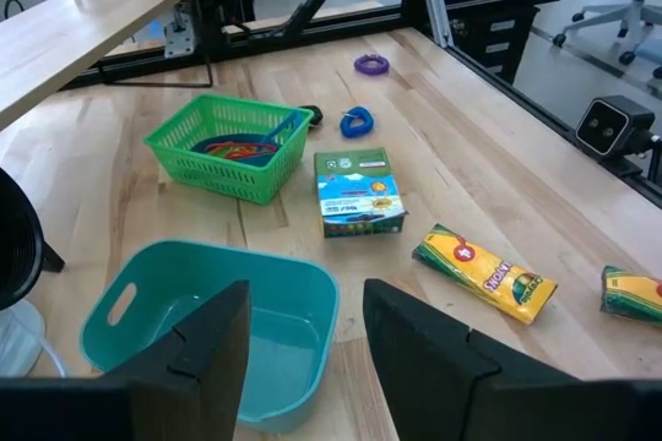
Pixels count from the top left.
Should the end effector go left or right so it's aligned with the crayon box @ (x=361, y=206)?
right
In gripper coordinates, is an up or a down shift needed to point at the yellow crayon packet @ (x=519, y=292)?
down
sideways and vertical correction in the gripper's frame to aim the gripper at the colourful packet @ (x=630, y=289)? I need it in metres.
0.234 right and 0.078 down
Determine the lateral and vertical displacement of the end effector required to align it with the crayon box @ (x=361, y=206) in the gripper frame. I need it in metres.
0.066 right and 0.049 down
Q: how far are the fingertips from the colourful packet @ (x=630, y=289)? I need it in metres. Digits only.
0.284
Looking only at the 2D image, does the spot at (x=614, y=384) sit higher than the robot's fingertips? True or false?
false
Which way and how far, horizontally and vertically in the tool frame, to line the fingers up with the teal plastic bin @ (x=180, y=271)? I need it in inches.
3.2 left and 3.3 down
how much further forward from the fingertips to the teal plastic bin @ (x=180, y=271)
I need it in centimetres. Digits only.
18.0
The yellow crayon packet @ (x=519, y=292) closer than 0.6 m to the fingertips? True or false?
true
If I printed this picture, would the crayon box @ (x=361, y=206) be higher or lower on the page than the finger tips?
higher
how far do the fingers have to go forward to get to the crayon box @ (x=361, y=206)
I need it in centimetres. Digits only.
23.7
